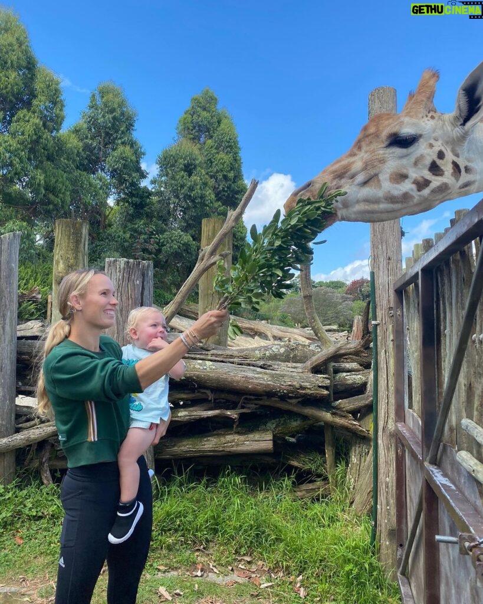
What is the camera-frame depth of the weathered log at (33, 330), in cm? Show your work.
Edge pixels: (16, 329), (46, 328)
Physical span across the view ≈ 35.0 cm
Span in pixels = sqrt((46 - 16)^2 + (329 - 328)^2) = 30 px
Focal length ≈ 460 px
Distance = focal length * physical span / span in pixels = 460 * 35.0 / 30 = 536.7 cm
